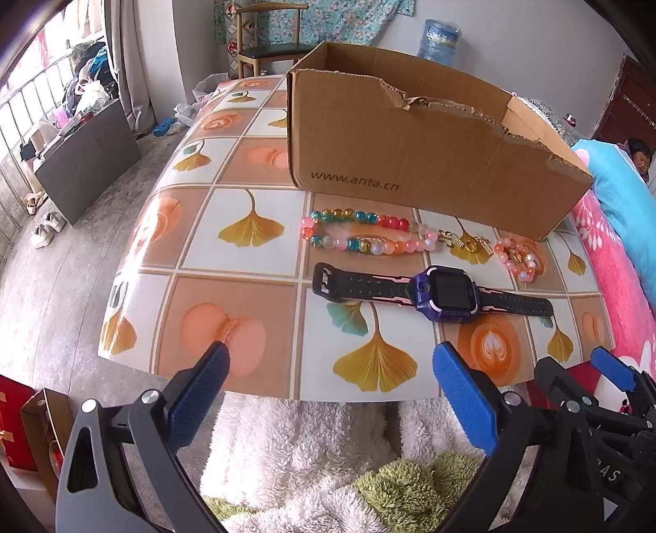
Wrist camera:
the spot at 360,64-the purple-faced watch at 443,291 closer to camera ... the purple-faced watch at 443,291
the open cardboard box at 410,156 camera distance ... 0.182 m
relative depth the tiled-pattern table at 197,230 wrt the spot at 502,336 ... 0.033 m
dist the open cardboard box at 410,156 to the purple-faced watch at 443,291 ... 0.111 m
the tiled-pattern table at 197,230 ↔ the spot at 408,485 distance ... 0.280 m
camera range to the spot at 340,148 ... 0.186 m
